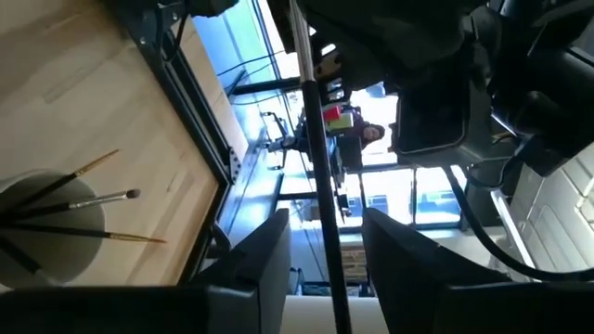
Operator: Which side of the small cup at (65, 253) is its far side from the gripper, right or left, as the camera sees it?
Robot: left
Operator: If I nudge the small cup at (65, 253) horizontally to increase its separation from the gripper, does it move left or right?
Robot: left
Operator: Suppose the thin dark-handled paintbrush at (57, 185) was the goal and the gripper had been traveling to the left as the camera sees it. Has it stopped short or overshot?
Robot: stopped short
